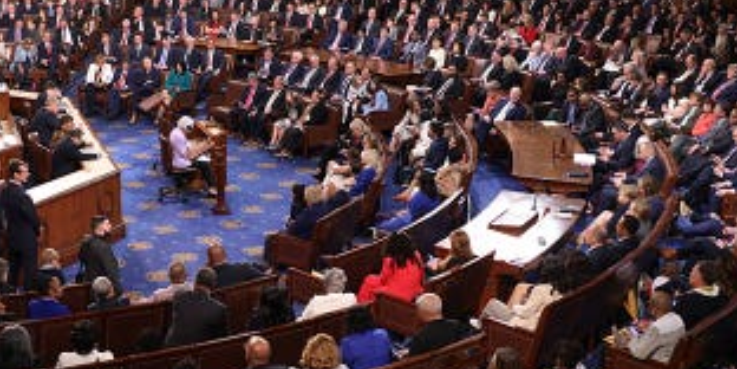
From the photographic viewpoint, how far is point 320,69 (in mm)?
18986

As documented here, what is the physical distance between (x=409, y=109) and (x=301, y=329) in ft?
28.0

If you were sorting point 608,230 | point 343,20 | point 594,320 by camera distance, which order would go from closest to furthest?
point 594,320, point 608,230, point 343,20

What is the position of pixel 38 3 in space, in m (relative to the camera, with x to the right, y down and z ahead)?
(-6.85, -3.78, 22.69)

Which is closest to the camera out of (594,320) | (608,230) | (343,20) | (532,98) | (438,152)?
(594,320)

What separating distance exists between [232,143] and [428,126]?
4427 mm

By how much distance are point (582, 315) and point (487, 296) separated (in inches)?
55.7

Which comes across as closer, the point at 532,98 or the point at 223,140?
the point at 223,140

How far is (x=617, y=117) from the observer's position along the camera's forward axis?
16331 millimetres

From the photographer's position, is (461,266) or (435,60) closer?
(461,266)

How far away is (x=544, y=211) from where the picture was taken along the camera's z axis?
12236 millimetres

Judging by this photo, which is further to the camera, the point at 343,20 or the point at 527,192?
the point at 343,20

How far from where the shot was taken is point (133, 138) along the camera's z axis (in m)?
17.8

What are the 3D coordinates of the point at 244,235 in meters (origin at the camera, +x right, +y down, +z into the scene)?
(-1.48, 0.60, 13.17)

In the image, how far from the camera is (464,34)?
21.1 meters

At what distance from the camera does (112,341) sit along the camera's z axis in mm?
8360

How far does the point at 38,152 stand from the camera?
45.0 feet

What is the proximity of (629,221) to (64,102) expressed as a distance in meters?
8.30

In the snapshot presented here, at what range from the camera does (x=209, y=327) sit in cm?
797

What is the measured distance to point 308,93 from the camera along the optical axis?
18.3 meters

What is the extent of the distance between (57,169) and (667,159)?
7.10 meters

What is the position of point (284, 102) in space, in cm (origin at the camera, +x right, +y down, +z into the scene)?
(-133, -129, 1762)

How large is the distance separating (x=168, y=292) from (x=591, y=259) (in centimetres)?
380
